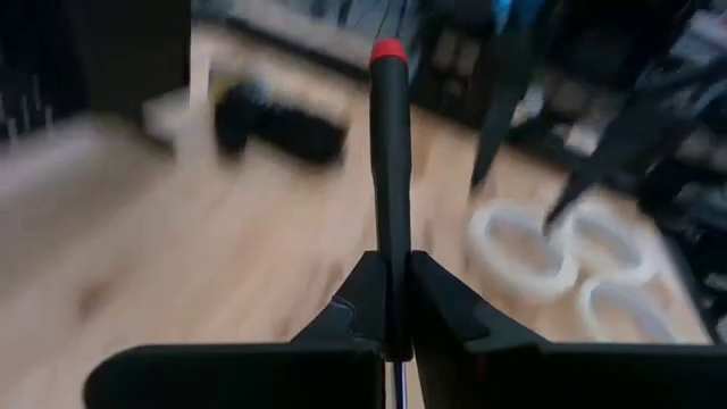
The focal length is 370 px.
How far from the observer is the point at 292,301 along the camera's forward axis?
0.884 ft

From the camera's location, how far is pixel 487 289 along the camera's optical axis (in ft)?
1.085

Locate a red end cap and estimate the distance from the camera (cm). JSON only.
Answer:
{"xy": [387, 51], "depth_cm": 11.2}

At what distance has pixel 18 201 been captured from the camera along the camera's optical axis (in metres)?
0.266

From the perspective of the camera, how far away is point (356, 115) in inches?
19.58

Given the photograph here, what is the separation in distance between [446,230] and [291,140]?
0.184m

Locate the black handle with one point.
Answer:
(393, 283)

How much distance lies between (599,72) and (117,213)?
336 mm

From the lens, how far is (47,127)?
0.286m

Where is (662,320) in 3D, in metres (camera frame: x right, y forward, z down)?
(0.275, 0.338, 0.105)

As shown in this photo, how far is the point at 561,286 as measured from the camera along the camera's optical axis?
1.095 ft

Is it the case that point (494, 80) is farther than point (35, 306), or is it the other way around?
point (35, 306)

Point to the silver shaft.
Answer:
(395,381)

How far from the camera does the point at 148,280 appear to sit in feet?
0.823

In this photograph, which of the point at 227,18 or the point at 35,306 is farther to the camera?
the point at 227,18

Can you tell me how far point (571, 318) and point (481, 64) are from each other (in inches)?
9.87

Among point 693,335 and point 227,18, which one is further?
point 227,18

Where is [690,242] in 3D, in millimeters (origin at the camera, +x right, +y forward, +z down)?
(485, 545, 52)

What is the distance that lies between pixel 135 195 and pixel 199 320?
0.130 m

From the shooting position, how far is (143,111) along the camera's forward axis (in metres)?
0.257
